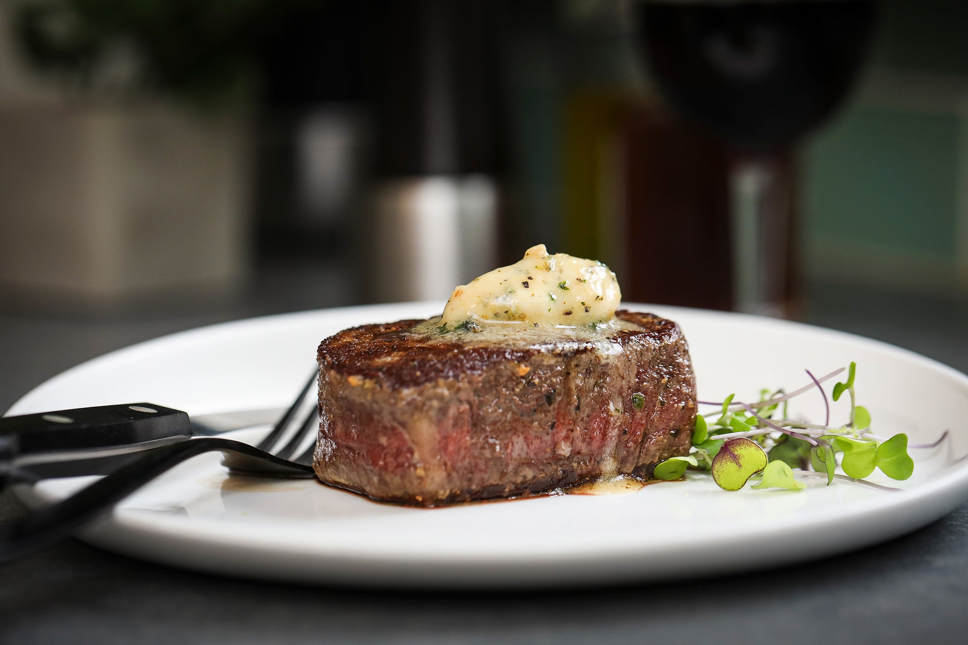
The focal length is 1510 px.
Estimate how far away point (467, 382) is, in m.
0.332
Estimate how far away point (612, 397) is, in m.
0.352
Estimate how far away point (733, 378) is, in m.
0.425
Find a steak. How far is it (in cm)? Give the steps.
Pixel: (499, 409)
Edges: (319, 423), (694, 397)
Span in pixels = sqrt((694 - 319)**2 + (423 - 397)**2) = 376 px
True span ~ 8.5 cm
Depth = focal length * true span / span in pixels = 1510 * 8.5 / 376 = 34.1 cm
